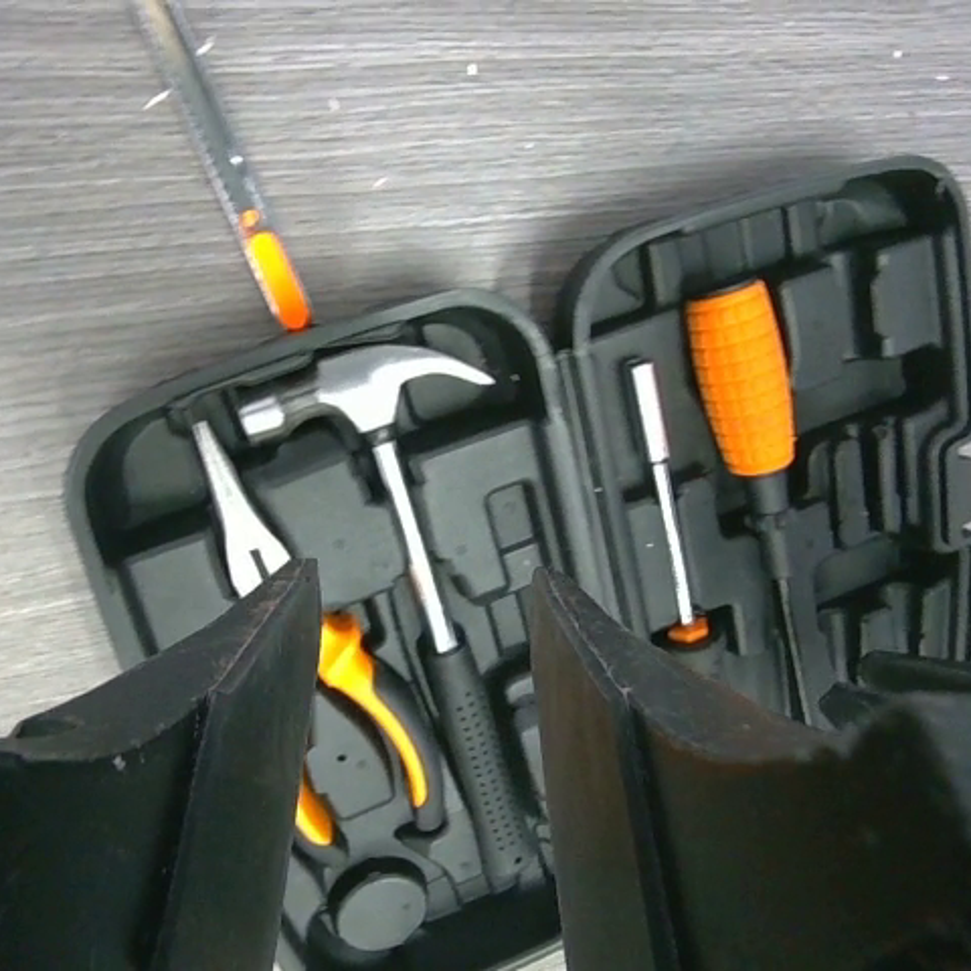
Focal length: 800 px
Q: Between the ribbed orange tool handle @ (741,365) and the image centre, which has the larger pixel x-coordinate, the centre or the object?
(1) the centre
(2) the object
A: 2
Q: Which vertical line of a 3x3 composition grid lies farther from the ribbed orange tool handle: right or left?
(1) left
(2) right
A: 1
